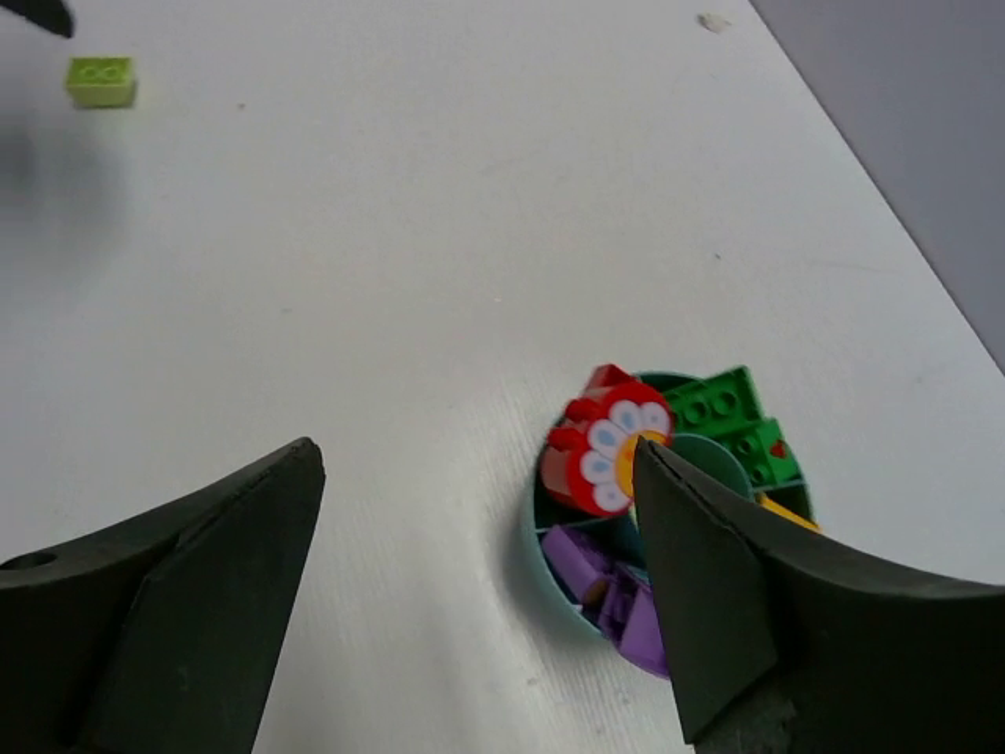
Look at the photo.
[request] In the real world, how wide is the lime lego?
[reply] roughly 2.1 inches
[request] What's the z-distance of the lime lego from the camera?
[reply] roughly 19.2 inches
